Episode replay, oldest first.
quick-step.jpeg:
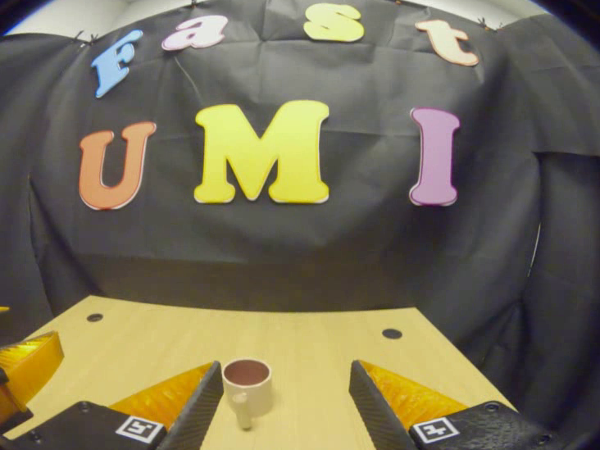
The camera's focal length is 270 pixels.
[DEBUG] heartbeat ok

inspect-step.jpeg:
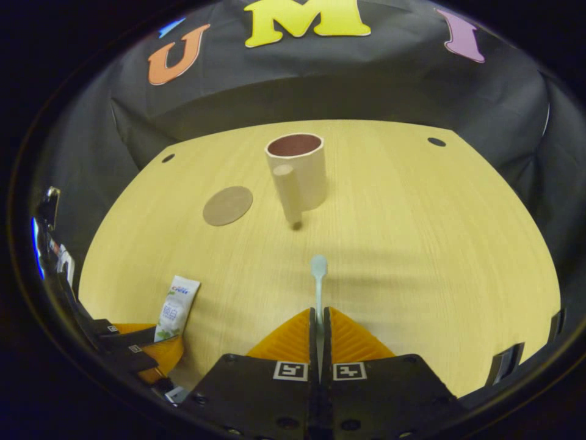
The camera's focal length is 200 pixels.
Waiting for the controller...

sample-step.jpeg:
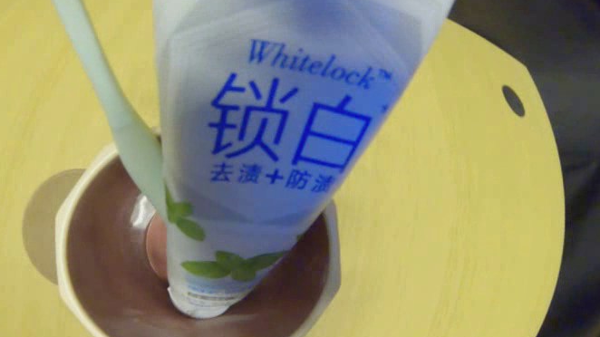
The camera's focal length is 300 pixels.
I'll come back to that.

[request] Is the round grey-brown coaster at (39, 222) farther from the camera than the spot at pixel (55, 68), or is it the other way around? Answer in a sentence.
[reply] In this photo, of the round grey-brown coaster at (39, 222) and the spot at pixel (55, 68), the more distant one is the spot at pixel (55, 68).
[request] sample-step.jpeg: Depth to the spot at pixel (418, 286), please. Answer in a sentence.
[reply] The spot at pixel (418, 286) lies at roughly 21.2 cm from the camera.
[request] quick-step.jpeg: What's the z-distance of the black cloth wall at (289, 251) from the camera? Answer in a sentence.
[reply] Seen from the camera, the black cloth wall at (289, 251) lies at a depth of 67.8 cm.
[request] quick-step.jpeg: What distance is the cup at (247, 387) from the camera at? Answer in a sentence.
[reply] From where the picture was taken, the cup at (247, 387) is about 30.1 cm away.
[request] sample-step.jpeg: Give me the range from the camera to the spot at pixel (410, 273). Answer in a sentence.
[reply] The picture puts the spot at pixel (410, 273) at a depth of 21.4 cm.
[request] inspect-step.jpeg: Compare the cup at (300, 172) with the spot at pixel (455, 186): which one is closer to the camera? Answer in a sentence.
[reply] The cup at (300, 172) and the spot at pixel (455, 186) differ in depth, and the closer of them is the cup at (300, 172).
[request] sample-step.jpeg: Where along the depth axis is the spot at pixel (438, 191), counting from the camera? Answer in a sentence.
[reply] The scene depth at the spot at pixel (438, 191) is 24.4 cm.
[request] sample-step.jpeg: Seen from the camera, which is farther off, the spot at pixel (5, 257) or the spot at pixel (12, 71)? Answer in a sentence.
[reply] Comparing how far the spot at pixel (5, 257) and the spot at pixel (12, 71) are from the camera, the farther is the spot at pixel (12, 71).
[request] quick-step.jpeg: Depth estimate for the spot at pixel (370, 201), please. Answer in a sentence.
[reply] The estimated depth of the spot at pixel (370, 201) from the camera is 66.1 cm.
